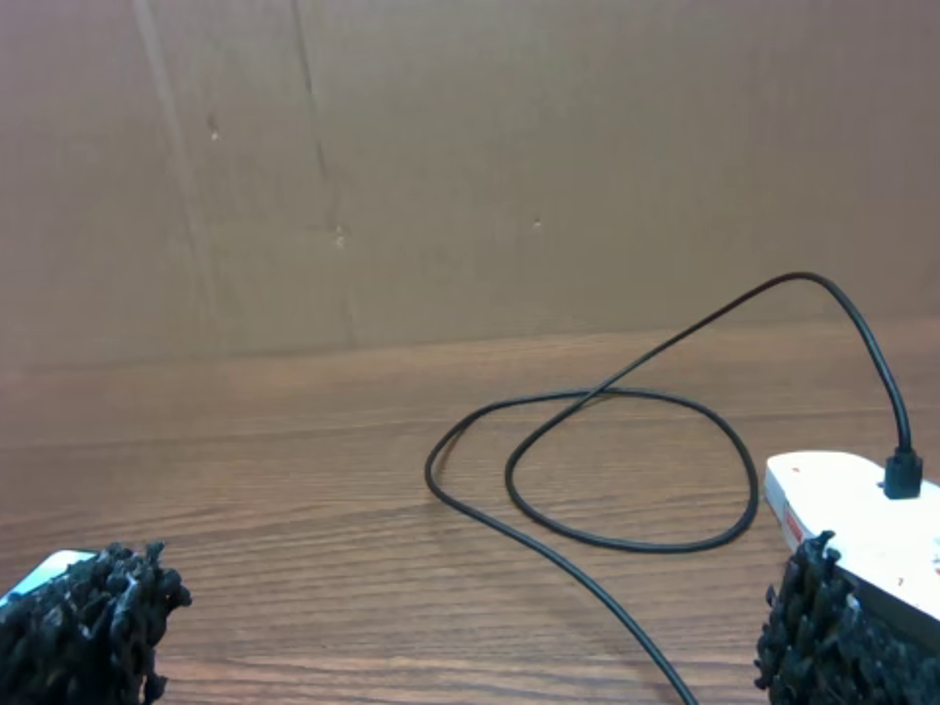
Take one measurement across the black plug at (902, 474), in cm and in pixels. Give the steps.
Physical size ≈ 2.3 cm
Edge pixels: (902, 449), (902, 498)
Apparent size = 498 − 449 = 49 px
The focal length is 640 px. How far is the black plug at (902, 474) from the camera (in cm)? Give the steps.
Depth = focal length × physical size ÷ apparent size = 640 × 2.3 ÷ 49 = 30.0 cm
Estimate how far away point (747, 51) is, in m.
0.506
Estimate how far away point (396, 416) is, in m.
0.510
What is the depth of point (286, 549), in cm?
38.3
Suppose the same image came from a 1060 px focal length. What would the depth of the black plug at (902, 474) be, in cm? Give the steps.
Depth = focal length × physical size ÷ apparent size = 1060 × 2.3 ÷ 49 = 49.8 cm
